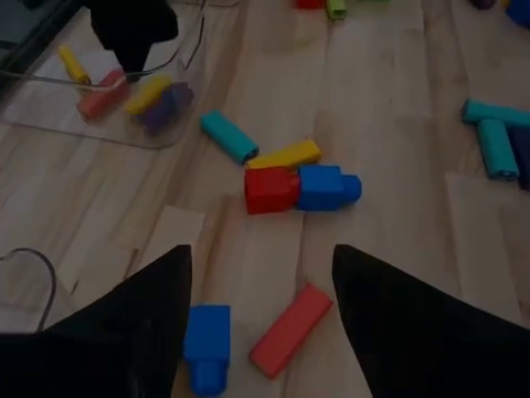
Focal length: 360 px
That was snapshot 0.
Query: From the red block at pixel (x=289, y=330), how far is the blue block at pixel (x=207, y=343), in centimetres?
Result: 6 centimetres.
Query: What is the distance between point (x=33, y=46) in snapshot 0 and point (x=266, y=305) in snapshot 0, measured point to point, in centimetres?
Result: 46 centimetres.
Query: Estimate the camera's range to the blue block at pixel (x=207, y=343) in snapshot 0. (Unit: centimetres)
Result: 25 centimetres.
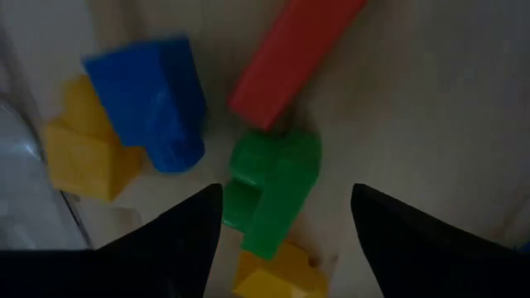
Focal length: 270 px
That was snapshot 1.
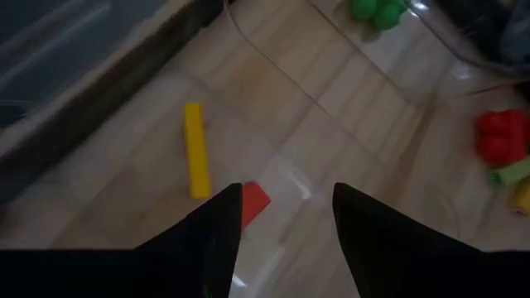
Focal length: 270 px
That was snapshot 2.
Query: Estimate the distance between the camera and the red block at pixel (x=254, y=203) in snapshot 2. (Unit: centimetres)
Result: 22 centimetres.
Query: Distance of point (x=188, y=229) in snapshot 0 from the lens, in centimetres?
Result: 33 centimetres.
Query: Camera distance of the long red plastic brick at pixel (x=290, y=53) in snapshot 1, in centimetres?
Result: 11 centimetres.
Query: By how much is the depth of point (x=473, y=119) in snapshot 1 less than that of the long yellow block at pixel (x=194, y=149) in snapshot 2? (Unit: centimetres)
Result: 8 centimetres.
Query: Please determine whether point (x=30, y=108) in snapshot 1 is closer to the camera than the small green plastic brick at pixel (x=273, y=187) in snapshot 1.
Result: Nope.
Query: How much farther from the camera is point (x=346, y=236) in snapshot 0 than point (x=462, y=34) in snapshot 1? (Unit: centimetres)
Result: 23 centimetres.
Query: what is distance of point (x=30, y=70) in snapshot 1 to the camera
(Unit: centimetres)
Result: 14 centimetres.
